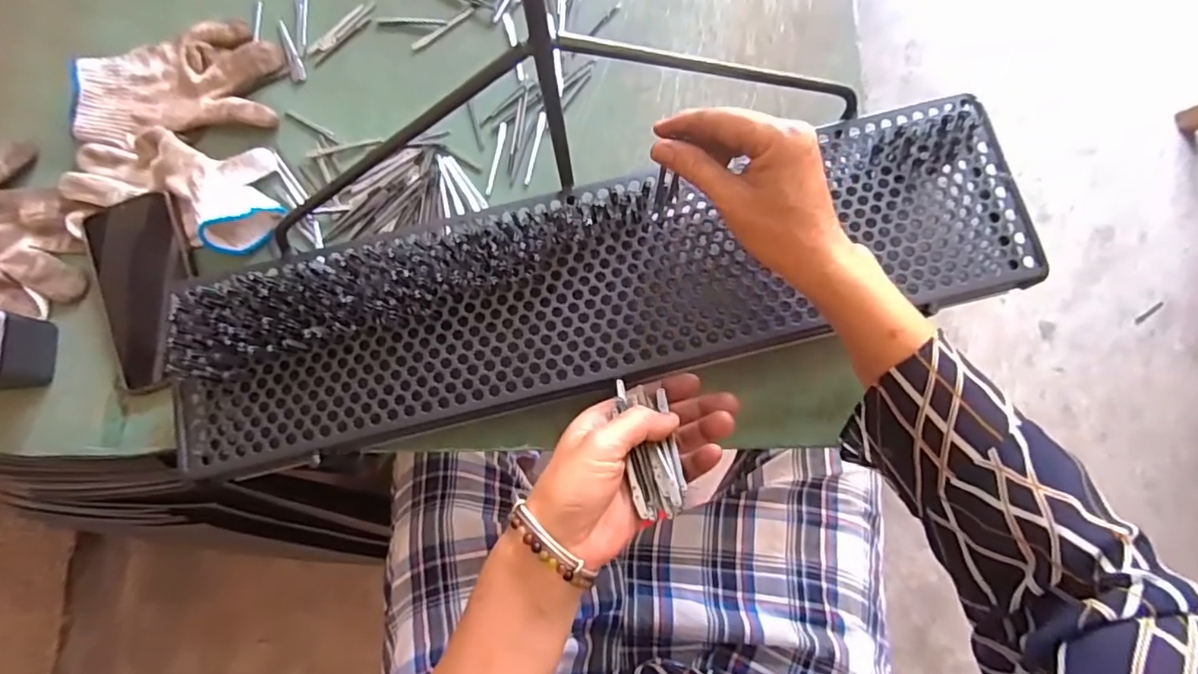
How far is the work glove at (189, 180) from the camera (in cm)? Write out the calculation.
Endpoints: (62, 174), (280, 220)
Physical size ≈ 18.6 cm
Size in pixels = √((280 - 62)² + (220 - 174)²) = 223 px
Focal length ≈ 570 px
Distance = focal length × physical size / size in pixels = 570 × 18.6 / 223 = 47.5 cm
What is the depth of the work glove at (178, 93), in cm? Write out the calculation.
Endpoints: (73, 97), (283, 66)
Physical size ≈ 18.8 cm
Size in pixels = √((283 - 73)² + (97 - 66)²) = 212 px
Distance = focal length × physical size / size in pixels = 570 × 18.8 / 212 = 50.5 cm
